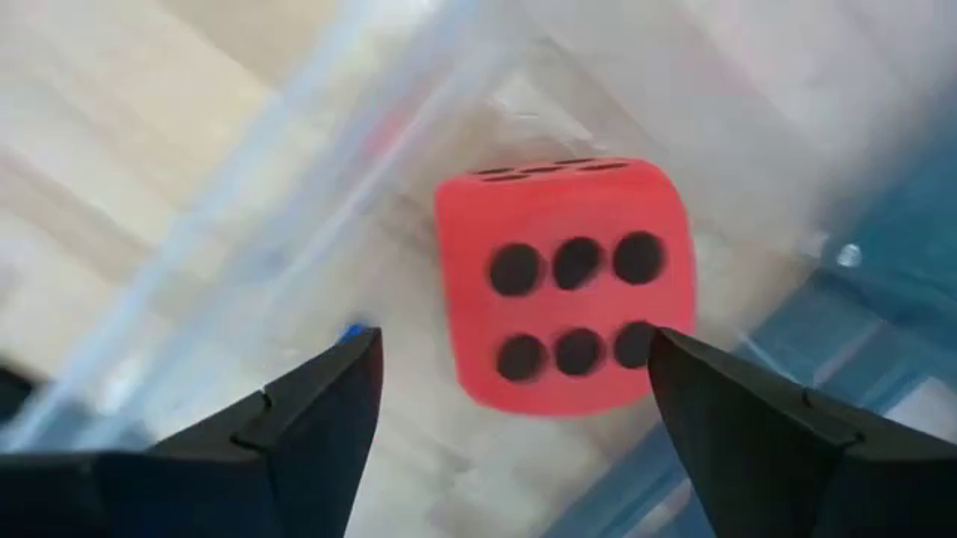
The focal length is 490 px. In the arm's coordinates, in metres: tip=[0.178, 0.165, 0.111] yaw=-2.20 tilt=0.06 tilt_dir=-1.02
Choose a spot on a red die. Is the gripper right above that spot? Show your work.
Red die: pixel (565, 238)
Spot straight below the gripper: (507, 281)
Error right in the picture ≈ 0.019 m
Error up in the picture ≈ 0.014 m
Picture right, in the arm's axes = (cos(yaw), sin(yaw)) = (cos(-2.20), sin(-2.20)) = (-0.589, -0.808)
Picture up, in the arm's axes = (-sin(yaw), cos(yaw)) = (0.808, -0.589)
Move = error right × picture right + error up × picture up = 0.019 × (-0.589, -0.808) + 0.014 × (0.808, -0.589) = (0.000, -0.024) m
New position = tip + move = (0.178, 0.165) + (0.000, -0.024) = (0.178, 0.141) m
Distance to move = √(0.000² + (-0.024)²) = 0.024 m
Lined up (within 0.02 m)? 0.024 ≥ 0.02, so no
